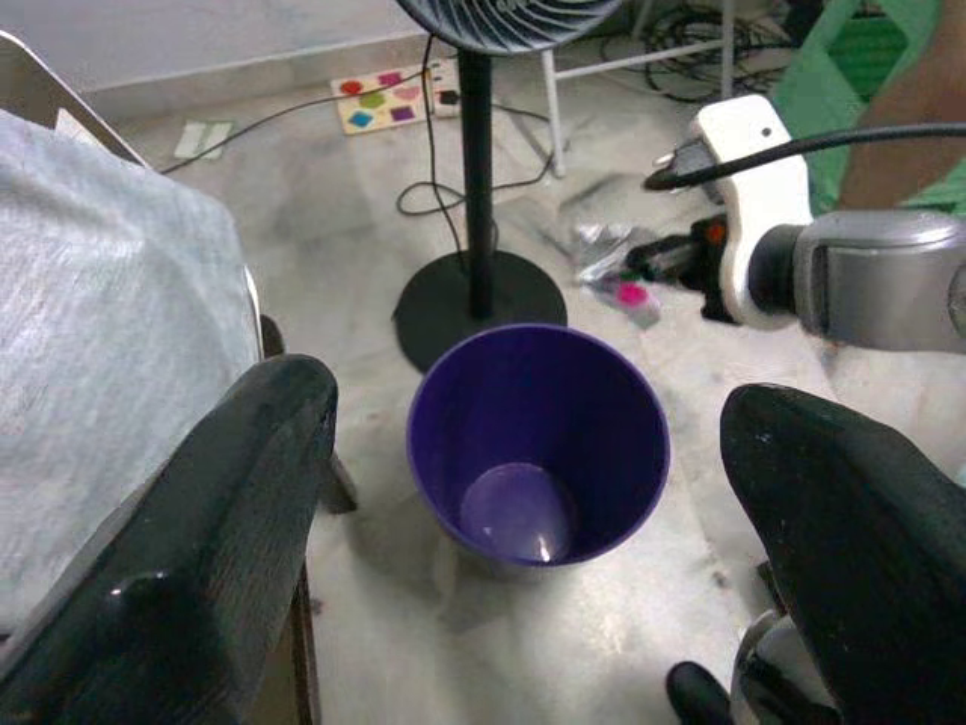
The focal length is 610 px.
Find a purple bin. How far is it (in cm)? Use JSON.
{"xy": [541, 446], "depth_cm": 85.2}
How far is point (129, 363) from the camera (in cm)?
20.4
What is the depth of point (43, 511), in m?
0.18
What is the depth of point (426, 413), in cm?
65.7
